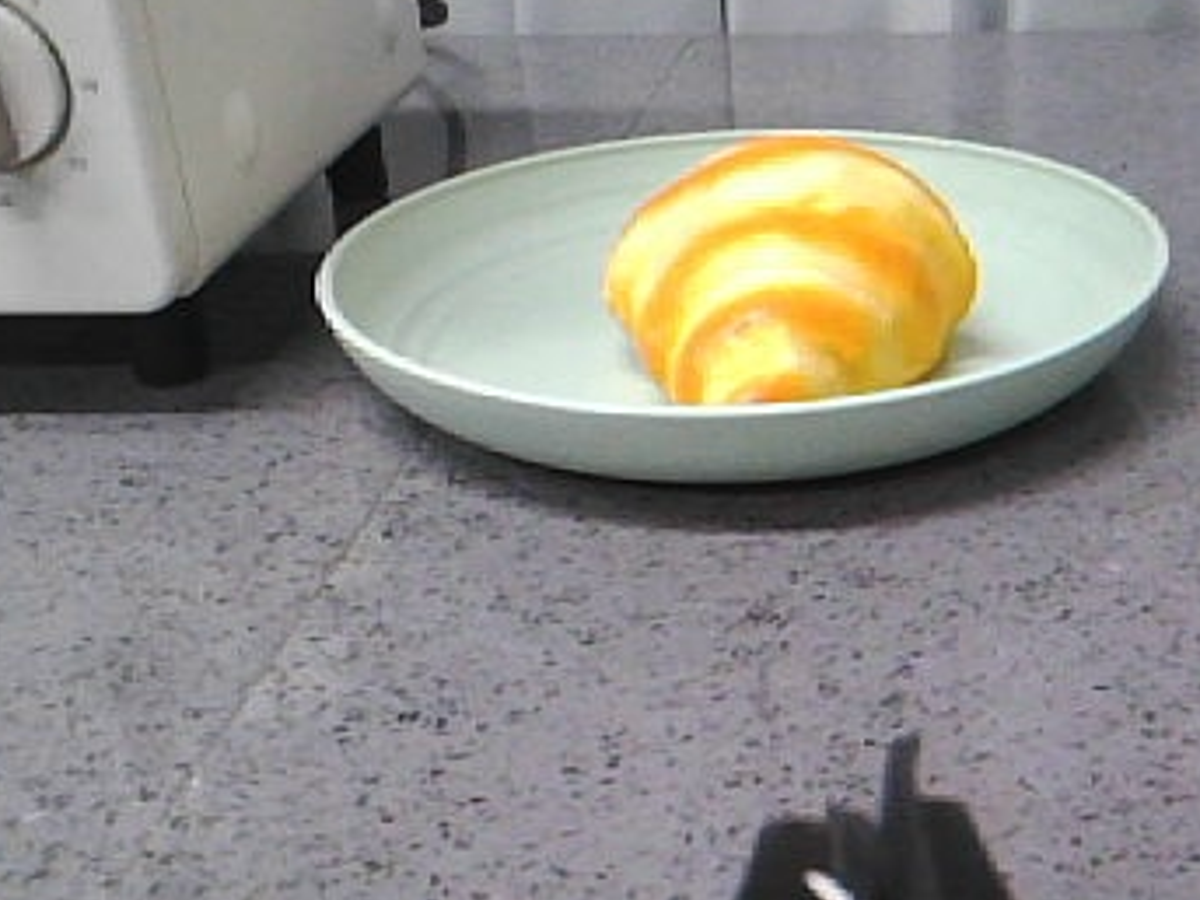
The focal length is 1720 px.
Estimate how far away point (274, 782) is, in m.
0.27
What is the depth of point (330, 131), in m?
0.47
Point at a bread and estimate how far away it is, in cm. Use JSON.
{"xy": [795, 271], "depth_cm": 35.5}
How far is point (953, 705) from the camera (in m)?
0.28
